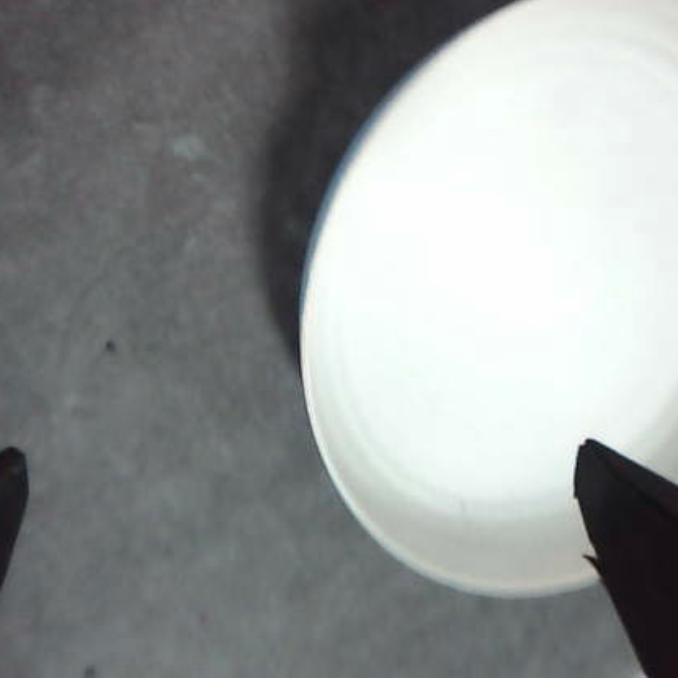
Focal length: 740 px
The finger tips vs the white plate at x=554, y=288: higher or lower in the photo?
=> The finger tips are lower in the photo.
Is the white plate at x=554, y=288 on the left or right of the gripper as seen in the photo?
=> To bring the tool in line with the white plate, nudge it right.
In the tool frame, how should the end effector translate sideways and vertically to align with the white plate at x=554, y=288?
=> To line the gripper up with the white plate at x=554, y=288 in its own frame, it should move 89 millimetres to the right and 23 millimetres down.
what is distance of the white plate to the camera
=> The white plate is at a depth of 268 millimetres.
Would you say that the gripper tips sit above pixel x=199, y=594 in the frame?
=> Yes.
